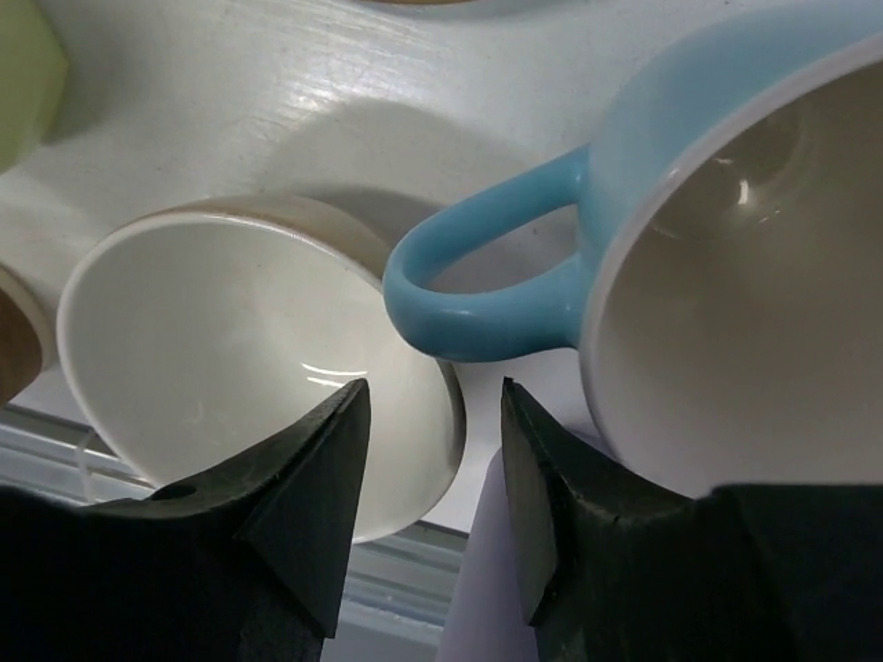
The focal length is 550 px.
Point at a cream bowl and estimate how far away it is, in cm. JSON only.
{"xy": [233, 359], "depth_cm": 21.0}
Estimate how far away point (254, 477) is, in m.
0.082
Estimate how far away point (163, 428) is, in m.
0.178
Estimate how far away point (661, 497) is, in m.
0.073
